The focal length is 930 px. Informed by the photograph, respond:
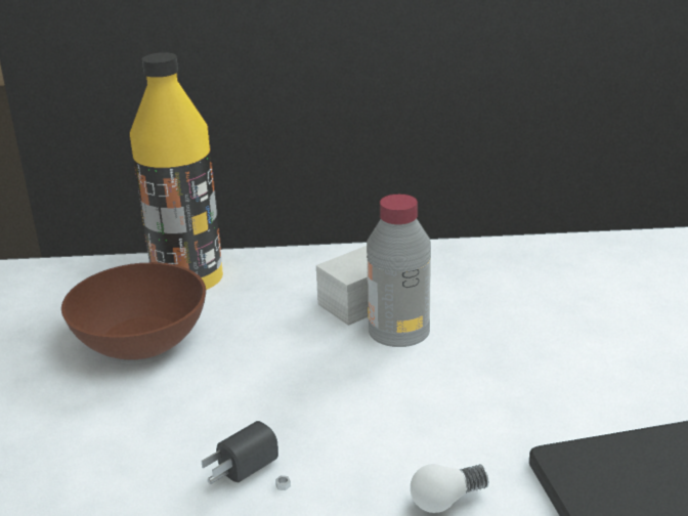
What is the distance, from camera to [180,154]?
2.682ft

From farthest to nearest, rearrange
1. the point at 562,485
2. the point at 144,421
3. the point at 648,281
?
the point at 648,281
the point at 144,421
the point at 562,485

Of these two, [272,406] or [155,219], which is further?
[155,219]

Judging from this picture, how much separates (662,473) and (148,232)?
0.489 metres

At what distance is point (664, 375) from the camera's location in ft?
2.463

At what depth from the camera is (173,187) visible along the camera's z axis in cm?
83.0

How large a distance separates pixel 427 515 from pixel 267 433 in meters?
0.124

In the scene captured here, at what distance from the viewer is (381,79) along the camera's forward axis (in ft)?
3.985

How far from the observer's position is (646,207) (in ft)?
4.331

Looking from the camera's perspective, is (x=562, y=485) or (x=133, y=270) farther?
(x=133, y=270)

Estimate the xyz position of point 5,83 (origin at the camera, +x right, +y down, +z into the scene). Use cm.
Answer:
(-43.9, -22.6, 119.6)

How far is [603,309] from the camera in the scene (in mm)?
838

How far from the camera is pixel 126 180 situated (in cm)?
126.8

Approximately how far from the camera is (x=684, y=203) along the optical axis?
4.329 feet

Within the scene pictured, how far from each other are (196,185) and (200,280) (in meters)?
0.088

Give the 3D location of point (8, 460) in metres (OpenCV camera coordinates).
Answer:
(-0.248, 0.150, 0.682)

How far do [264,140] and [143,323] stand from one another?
473 mm
